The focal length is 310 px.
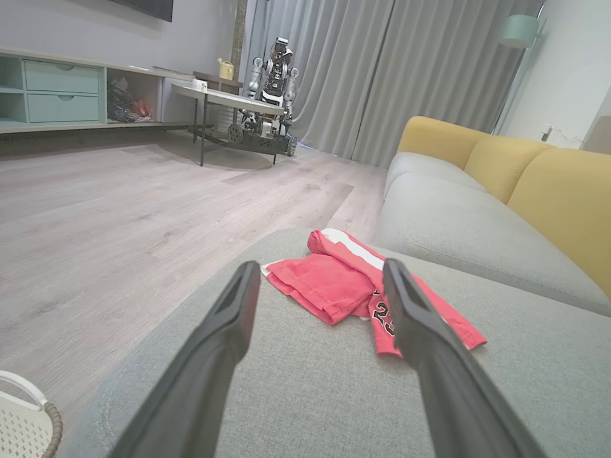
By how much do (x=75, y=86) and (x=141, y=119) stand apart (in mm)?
546

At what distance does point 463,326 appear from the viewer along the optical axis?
370 mm

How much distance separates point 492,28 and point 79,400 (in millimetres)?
3854

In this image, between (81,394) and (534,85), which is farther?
(534,85)

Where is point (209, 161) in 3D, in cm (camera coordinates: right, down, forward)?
(-69.6, -49.4, 227.1)

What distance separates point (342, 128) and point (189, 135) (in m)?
1.663

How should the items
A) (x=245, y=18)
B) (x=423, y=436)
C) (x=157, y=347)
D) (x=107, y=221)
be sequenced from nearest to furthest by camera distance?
(x=423, y=436) < (x=157, y=347) < (x=107, y=221) < (x=245, y=18)

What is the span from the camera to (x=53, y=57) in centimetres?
147.9

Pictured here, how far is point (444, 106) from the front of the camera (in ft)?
10.371

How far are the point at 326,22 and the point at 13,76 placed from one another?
2824mm

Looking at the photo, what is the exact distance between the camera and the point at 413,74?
124.40 inches

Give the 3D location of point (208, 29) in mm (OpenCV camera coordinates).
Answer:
(-884, -1817, 2769)

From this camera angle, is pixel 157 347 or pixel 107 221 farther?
pixel 107 221

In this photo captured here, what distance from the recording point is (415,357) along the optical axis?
0.078m

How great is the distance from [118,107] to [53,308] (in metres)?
1.799

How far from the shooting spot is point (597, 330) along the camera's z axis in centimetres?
43.9

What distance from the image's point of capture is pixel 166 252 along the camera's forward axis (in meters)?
1.115

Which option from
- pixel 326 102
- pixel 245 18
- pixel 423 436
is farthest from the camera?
pixel 326 102

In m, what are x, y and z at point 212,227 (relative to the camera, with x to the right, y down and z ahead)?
(-0.399, -0.007, 1.348)

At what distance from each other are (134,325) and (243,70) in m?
2.995

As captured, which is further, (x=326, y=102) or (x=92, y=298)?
(x=326, y=102)

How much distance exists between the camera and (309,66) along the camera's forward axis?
135.07 inches

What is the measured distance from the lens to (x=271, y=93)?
2685 millimetres
